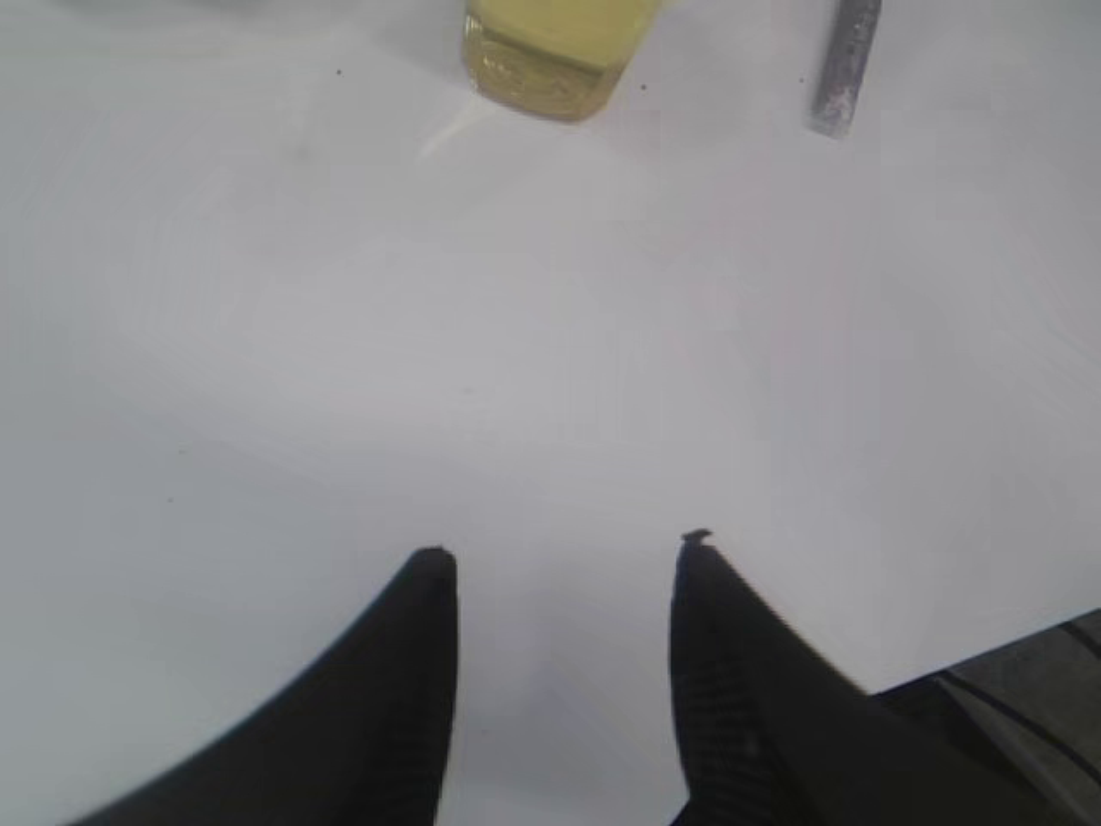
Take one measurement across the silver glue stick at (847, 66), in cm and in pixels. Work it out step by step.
Actual size ≈ 1.7 cm
Opposite edges: (823, 60), (864, 71)
Apparent size = √((864 − 823)² + (71 − 60)²) = 42 px
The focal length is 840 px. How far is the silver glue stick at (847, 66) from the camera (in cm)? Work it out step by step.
Distance = focal length × actual size / apparent size = 840 × 1.7 / 42 = 34.0 cm
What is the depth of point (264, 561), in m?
0.301
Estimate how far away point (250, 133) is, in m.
0.310
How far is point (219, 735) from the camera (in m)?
0.302
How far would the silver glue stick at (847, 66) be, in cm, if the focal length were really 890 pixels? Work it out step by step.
Distance = focal length × actual size / apparent size = 890 × 1.7 / 42 = 36.0 cm
